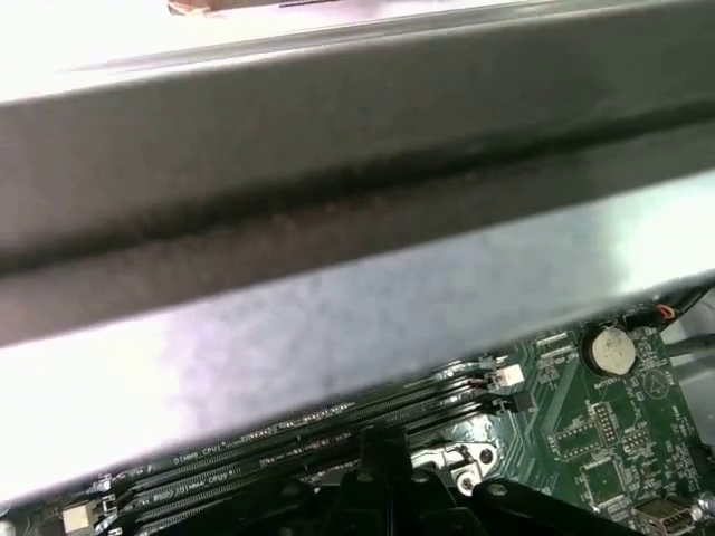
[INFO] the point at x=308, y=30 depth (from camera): 8.6 inches
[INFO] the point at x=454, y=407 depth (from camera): 6.8 inches
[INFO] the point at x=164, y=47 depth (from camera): 8.1 inches
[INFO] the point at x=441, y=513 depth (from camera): 3.4 inches
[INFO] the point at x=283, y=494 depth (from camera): 3.8 inches
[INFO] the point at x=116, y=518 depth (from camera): 5.6 inches
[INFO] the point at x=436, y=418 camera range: 6.7 inches
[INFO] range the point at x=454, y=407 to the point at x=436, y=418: 0.3 inches
